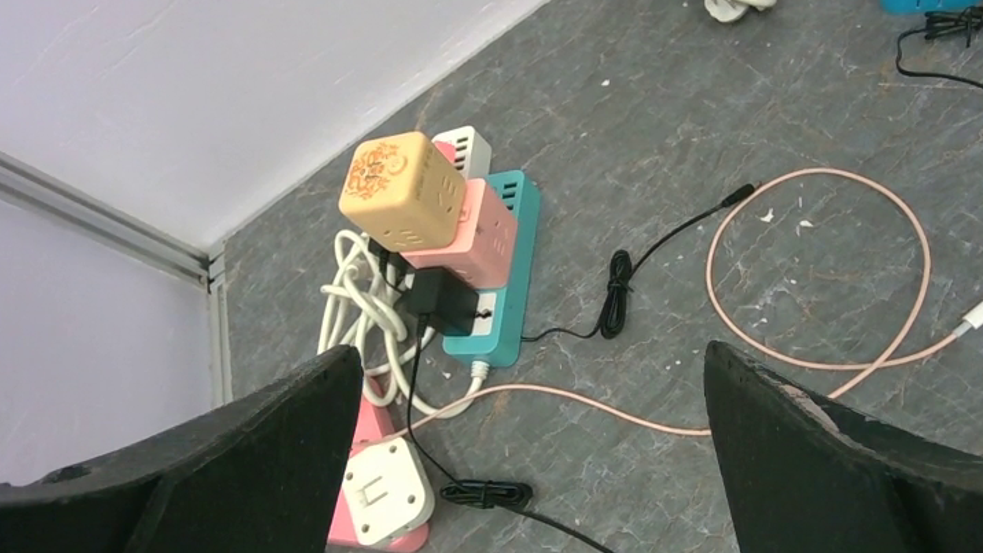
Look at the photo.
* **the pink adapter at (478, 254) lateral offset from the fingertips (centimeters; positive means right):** -3.7
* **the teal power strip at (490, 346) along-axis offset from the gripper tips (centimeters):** 15.7
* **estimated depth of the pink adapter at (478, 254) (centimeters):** 40.6
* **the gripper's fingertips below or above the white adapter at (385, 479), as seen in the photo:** above
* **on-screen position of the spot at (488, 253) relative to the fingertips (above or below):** above
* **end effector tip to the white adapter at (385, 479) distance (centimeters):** 29.8
